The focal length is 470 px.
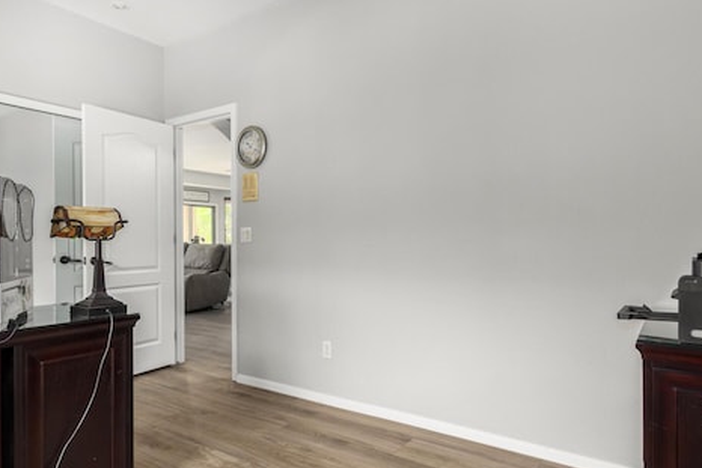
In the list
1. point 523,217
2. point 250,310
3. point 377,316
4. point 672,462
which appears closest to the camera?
point 672,462

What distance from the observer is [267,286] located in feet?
11.4

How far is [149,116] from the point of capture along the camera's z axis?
13.2ft

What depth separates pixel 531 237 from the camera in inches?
95.6

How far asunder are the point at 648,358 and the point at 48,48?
403cm

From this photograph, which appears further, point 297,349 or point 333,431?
point 297,349

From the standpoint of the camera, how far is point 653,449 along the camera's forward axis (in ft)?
4.26

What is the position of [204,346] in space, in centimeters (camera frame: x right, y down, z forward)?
(-152, 117, 478)

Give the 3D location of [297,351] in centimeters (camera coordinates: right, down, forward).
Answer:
(-38, 84, 331)

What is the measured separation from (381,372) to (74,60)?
3.23 meters

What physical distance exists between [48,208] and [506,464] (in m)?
3.80

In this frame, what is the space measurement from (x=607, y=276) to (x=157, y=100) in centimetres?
372

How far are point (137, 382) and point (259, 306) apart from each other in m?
1.14

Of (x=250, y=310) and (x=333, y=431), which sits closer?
(x=333, y=431)

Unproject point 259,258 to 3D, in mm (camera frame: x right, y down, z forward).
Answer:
(-691, 183, 3503)

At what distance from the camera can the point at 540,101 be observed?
240cm

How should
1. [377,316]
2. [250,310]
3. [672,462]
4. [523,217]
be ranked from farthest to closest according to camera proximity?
[250,310] > [377,316] > [523,217] > [672,462]

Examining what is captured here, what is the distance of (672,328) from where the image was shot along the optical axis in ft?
4.84

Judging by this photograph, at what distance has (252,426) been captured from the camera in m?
2.76

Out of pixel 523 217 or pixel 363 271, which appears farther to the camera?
pixel 363 271

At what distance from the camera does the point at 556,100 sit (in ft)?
7.73

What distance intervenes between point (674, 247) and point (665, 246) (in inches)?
1.3

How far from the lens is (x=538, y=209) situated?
7.89 feet
